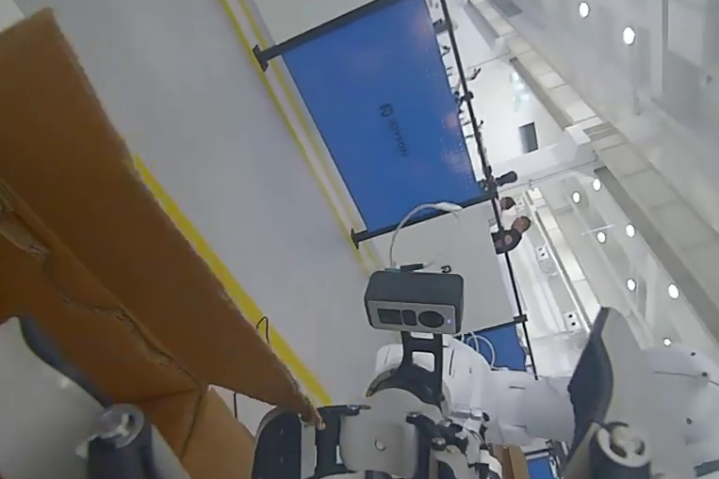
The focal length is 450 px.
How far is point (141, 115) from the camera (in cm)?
155.2
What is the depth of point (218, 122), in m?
2.05
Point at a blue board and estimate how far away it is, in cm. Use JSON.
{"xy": [375, 90], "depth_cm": 281.2}
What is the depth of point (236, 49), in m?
2.46
